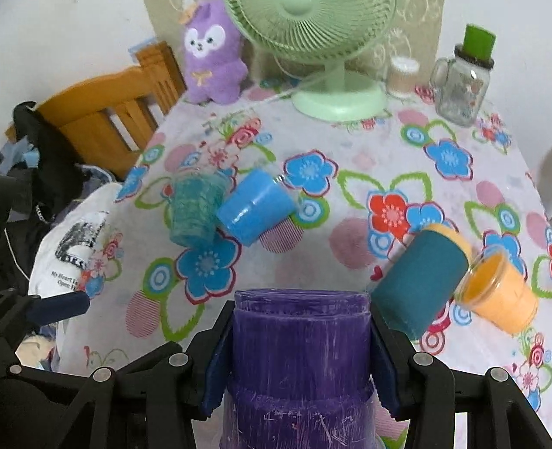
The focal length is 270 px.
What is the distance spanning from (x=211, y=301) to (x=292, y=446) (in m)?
0.24

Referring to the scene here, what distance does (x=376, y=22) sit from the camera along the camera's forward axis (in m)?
0.24

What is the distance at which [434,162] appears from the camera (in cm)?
34.1

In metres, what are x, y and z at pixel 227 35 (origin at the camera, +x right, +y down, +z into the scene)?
(-0.096, -0.345, 0.398)

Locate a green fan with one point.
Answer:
(324, 28)

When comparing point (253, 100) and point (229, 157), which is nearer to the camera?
point (229, 157)

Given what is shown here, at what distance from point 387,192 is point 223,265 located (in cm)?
22.5

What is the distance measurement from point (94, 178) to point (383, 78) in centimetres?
96.9

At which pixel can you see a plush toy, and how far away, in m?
[213, 54], 0.415 m

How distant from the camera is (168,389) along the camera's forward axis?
6.1 centimetres

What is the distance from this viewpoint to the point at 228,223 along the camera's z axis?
0.908 ft

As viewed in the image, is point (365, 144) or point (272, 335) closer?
point (272, 335)

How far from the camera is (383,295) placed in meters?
0.21

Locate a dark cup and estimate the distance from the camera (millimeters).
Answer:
(422, 279), 207 millimeters

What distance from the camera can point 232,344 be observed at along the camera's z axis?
9.1 cm

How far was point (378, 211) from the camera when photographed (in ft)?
1.02

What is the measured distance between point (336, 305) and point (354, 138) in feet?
1.18

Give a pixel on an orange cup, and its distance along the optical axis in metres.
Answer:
[499,292], 0.174 metres

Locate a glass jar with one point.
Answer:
(464, 80)

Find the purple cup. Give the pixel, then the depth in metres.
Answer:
(300, 382), 0.067 metres

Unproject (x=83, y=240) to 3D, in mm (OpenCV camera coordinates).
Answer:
(-440, 28, 497)

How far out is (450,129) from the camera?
1.235 ft

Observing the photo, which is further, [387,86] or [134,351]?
[387,86]
